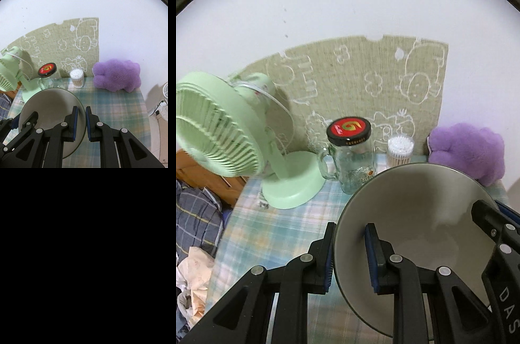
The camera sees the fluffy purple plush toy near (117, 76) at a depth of 28 cm.
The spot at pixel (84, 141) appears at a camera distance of 21 cm.
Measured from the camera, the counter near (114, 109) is 27 cm away.
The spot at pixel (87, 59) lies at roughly 34 cm from the camera.
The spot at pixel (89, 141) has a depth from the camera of 21 cm.
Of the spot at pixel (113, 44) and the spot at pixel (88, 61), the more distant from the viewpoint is the spot at pixel (88, 61).
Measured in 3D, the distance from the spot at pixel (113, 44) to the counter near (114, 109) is 25 cm.
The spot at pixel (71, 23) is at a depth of 22 cm.
